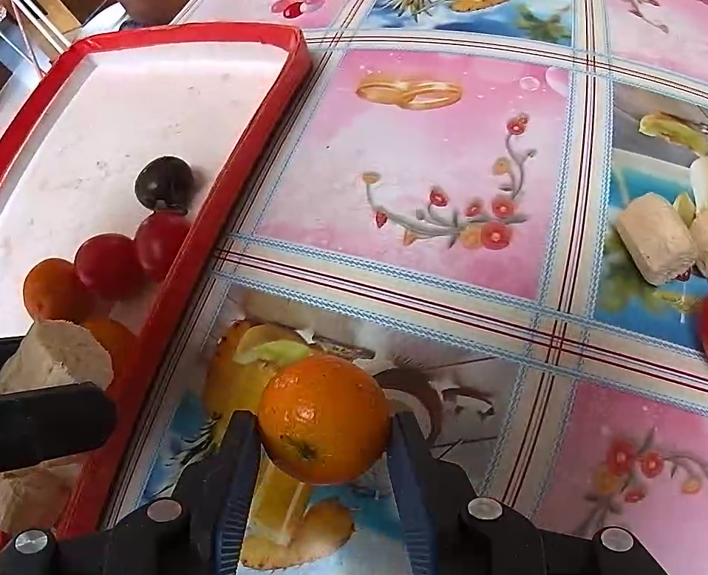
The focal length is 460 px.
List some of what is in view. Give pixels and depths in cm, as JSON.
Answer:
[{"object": "orange", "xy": [324, 418], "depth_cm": 10.5}, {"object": "tray", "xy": [264, 124], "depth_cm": 19.9}]

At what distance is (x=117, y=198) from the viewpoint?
0.223 m

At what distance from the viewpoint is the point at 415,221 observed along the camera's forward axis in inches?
7.16

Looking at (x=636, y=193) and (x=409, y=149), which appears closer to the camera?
(x=636, y=193)

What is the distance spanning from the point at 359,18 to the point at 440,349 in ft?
0.692

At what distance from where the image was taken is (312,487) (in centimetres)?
14.9

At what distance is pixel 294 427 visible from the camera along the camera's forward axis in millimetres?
105

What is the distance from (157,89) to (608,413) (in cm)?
29.7

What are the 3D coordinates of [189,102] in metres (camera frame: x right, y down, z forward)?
(-0.095, -0.111, 0.241)

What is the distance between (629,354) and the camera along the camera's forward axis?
0.139 meters

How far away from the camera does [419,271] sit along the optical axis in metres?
0.173

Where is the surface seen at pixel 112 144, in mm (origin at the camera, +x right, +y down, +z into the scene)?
(-146, -90, 242)

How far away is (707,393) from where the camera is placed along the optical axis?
125 millimetres

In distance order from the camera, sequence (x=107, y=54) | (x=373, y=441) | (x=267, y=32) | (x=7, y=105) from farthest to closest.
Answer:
(x=7, y=105) > (x=107, y=54) > (x=267, y=32) > (x=373, y=441)

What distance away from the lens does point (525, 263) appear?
0.163 metres

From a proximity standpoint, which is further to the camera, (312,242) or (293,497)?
(312,242)

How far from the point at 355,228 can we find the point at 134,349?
0.333 feet

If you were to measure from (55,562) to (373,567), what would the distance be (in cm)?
10.8
